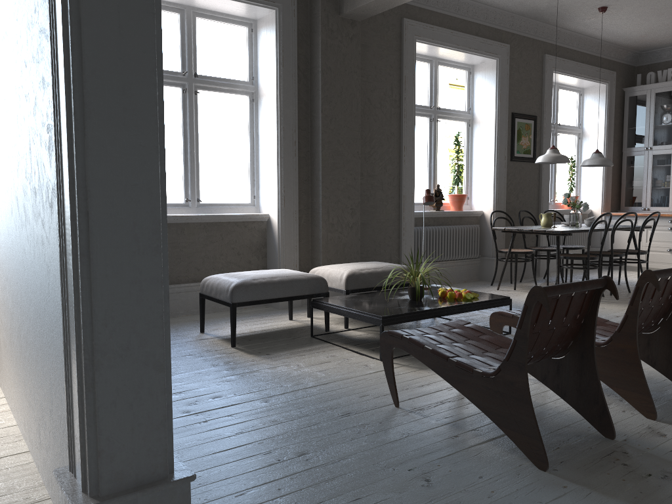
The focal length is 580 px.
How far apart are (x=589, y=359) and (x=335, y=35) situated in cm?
404

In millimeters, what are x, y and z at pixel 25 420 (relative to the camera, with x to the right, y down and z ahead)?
(-1405, 708, 2436)

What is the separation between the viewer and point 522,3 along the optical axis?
22.0ft

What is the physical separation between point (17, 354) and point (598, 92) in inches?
337

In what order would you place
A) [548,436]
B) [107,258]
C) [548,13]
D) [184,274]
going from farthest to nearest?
[548,13], [184,274], [548,436], [107,258]

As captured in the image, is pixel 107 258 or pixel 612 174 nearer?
pixel 107 258

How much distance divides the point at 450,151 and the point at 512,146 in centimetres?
498

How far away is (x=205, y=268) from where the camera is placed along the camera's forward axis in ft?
17.4

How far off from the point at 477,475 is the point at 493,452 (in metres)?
0.23

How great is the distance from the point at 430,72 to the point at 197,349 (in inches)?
181

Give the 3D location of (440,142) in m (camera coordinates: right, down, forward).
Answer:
(1.65, -2.29, 12.18)

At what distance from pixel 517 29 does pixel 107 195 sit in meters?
7.05

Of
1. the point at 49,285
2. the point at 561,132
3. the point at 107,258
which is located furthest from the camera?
the point at 561,132

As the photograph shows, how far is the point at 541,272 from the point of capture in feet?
26.1

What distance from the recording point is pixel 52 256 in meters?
1.75

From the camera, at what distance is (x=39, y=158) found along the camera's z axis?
184 centimetres

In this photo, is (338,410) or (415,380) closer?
(338,410)

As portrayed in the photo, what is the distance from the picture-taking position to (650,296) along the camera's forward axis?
294 cm

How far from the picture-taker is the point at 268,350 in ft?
13.3

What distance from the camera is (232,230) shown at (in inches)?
214

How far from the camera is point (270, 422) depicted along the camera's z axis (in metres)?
2.72

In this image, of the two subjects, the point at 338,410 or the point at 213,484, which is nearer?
the point at 213,484

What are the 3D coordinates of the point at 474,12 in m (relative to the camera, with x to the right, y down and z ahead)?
(1.33, -2.81, 6.84)
